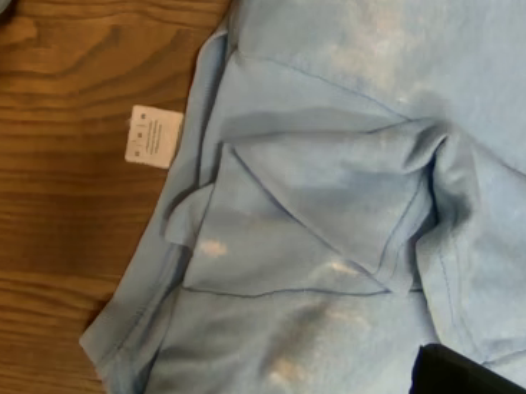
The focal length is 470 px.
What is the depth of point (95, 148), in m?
0.222
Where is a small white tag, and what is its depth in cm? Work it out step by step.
Pixel: (154, 122)
Edges: (148, 164), (158, 109)
Span in pixels = √((158 - 148)² + (164 - 109)²) = 56 px
True span ≈ 2.6 cm
Distance = focal length × true span / span in pixels = 470 × 2.6 / 56 = 21.8 cm
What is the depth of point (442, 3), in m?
0.201
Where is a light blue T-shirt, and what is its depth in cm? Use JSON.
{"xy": [404, 208], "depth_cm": 19.6}
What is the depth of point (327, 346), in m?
0.202
